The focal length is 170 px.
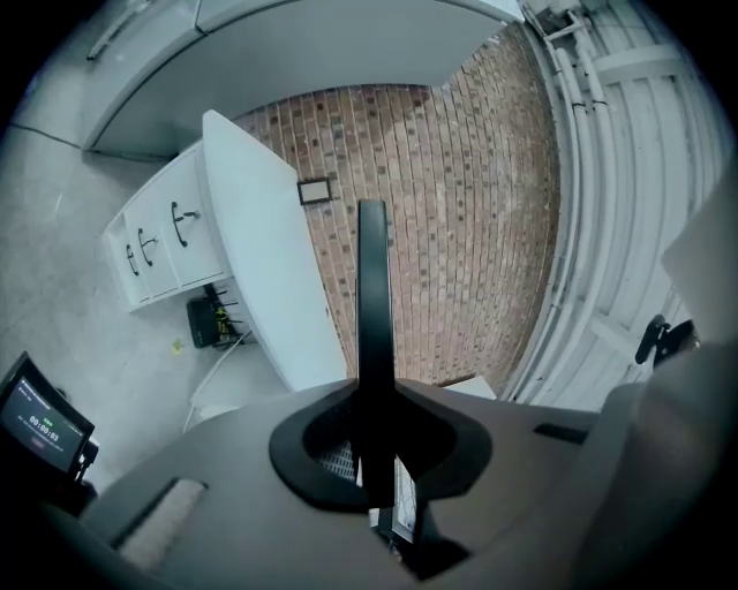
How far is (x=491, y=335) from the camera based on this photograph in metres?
1.318

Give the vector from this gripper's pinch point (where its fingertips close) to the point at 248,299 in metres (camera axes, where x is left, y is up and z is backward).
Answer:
(0.262, 0.043, -0.207)

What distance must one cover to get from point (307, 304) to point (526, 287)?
1594 millimetres

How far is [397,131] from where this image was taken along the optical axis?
26.48 inches

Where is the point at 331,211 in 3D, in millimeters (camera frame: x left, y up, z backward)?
(201, 413, -813)

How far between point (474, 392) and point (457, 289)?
101.6 cm

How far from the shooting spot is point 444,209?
85.9 cm

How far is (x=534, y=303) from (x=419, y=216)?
1374 mm

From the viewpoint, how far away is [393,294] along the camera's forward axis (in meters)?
1.046

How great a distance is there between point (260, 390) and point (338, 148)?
1.179 m

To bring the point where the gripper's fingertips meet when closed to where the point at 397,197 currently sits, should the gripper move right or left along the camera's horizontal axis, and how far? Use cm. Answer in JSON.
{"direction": "right", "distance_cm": 12.0}

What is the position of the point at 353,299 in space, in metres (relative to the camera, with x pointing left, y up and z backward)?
(0.109, -0.030, -1.030)

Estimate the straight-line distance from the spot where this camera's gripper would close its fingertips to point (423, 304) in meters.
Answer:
1.042

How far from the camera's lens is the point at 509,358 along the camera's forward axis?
152.7 cm

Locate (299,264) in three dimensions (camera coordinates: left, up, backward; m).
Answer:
(0.282, 0.115, -0.645)

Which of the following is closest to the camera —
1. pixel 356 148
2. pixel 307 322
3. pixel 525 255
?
pixel 307 322

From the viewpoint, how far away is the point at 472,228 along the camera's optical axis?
0.916 m

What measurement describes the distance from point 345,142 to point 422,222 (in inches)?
22.31

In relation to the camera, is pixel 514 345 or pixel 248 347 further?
pixel 514 345

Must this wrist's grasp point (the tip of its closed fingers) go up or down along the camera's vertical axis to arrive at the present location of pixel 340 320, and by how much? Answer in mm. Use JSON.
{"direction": "down", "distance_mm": 118}

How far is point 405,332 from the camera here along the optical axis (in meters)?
1.182

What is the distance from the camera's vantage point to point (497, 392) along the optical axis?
1.824m

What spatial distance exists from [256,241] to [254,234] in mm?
18

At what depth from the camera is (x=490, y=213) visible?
0.884 meters

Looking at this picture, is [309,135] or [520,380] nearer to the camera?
[309,135]

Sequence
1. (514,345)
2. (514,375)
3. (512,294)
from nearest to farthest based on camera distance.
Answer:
1. (512,294)
2. (514,345)
3. (514,375)
